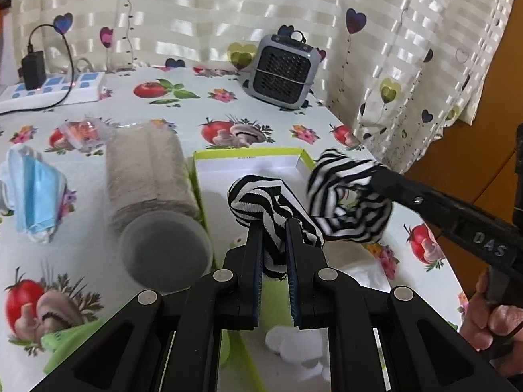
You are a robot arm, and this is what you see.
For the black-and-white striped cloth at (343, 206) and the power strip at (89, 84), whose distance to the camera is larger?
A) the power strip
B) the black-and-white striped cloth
A)

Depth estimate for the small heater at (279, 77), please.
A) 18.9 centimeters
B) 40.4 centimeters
B)

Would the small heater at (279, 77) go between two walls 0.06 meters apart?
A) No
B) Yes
A)

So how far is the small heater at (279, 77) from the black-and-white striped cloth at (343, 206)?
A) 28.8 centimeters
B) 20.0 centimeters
A)

